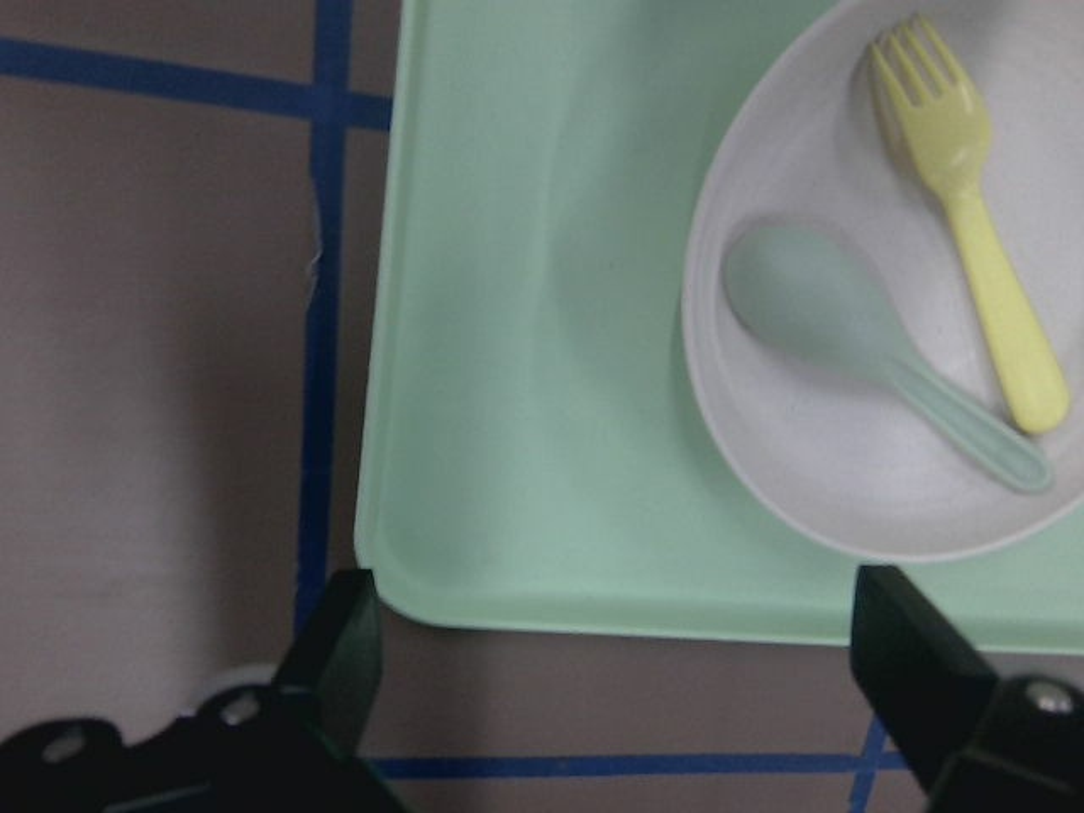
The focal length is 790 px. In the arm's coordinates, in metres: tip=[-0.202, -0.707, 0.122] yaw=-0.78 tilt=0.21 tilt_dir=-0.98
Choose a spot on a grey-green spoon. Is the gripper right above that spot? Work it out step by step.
Grey-green spoon: pixel (803, 295)
Going straight down, the gripper lands at: (527, 435)
Gap right in the picture: about 0.087 m
Gap up in the picture: about 0.046 m
Picture right, in the arm's axes = (cos(yaw), sin(yaw)) = (cos(-0.78), sin(-0.78)) = (0.711, -0.703)
Picture up, in the arm's axes = (-sin(yaw), cos(yaw)) = (0.703, 0.711)
Move = gap right * picture right + gap up * picture up = 0.087 * (0.711, -0.703) + 0.046 * (0.703, 0.711) = (0.094, -0.028) m
Target = tip + move = (-0.202, -0.707) + (0.094, -0.028) = (-0.108, -0.735) m
Length of the move = sqrt(0.094^2 + (-0.028)^2) = 0.098 m
Lined up (within 0.02 m)? 0.098 >= 0.02, so no
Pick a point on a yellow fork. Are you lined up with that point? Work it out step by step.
Yellow fork: pixel (939, 109)
Going straight down, the gripper lands at: (527, 435)
Gap right in the picture: about 0.131 m
Gap up in the picture: about 0.103 m
Picture right, in the arm's axes = (cos(yaw), sin(yaw)) = (cos(-0.78), sin(-0.78)) = (0.711, -0.703)
Picture up, in the arm's axes = (-sin(yaw), cos(yaw)) = (0.703, 0.711)
Move = gap right * picture right + gap up * picture up = 0.131 * (0.711, -0.703) + 0.103 * (0.703, 0.711) = (0.166, -0.019) m
Target = tip + move = (-0.202, -0.707) + (0.166, -0.019) = (-0.036, -0.726) m
Length of the move = sqrt(0.166^2 + (-0.019)^2) = 0.167 m
Lined up (within 0.02 m)? 0.167 >= 0.02, so no
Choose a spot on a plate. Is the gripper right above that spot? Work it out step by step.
Plate: pixel (825, 447)
Going straight down, the gripper lands at: (527, 435)
Gap right in the picture: about 0.110 m
Gap up in the picture: about -0.013 m
Picture right, in the arm's axes = (cos(yaw), sin(yaw)) = (cos(-0.78), sin(-0.78)) = (0.711, -0.703)
Picture up, in the arm's axes = (-sin(yaw), cos(yaw)) = (0.703, 0.711)
Move = gap right * picture right + gap up * picture up = 0.110 * (0.711, -0.703) + (-0.013) * (0.703, 0.711) = (0.069, -0.087) m
Target = tip + move = (-0.202, -0.707) + (0.069, -0.087) = (-0.133, -0.794) m
Length of the move = sqrt(0.069^2 + (-0.087)^2) = 0.111 m
Lined up (within 0.02 m)? 0.111 >= 0.02, so no
